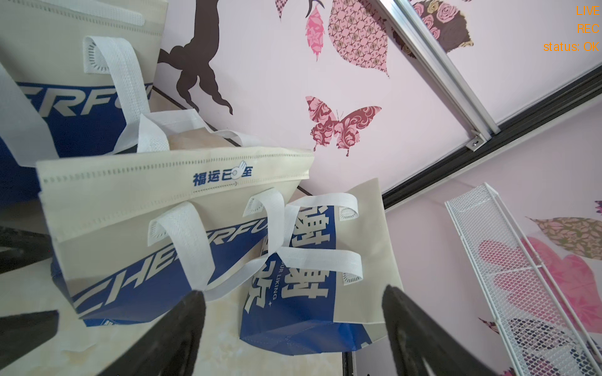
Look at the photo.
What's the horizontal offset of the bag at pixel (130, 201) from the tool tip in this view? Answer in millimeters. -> 99 mm left
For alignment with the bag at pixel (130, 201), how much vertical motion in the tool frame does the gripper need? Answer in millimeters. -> 20 mm up
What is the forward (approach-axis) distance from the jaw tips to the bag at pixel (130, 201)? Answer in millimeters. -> 45 mm
